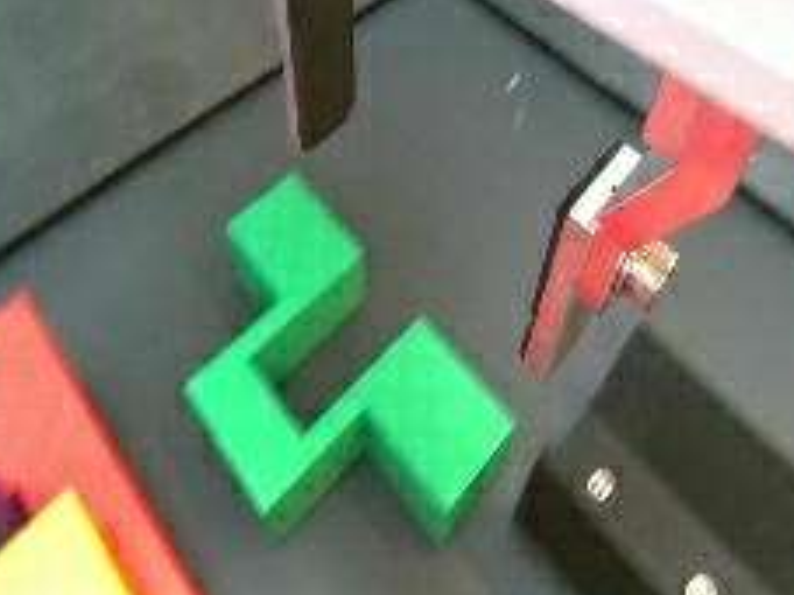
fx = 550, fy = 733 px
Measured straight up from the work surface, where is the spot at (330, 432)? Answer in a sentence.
Its height is 3.0 centimeters.
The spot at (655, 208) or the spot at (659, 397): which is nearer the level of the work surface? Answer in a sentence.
The spot at (659, 397) is lower.
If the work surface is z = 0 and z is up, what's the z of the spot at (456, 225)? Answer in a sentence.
Its height is 0.0 centimeters.
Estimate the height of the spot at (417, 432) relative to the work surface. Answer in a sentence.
Its height is 3.0 centimeters.
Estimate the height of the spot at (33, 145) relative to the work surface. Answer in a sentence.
It's 3.0 centimeters up.
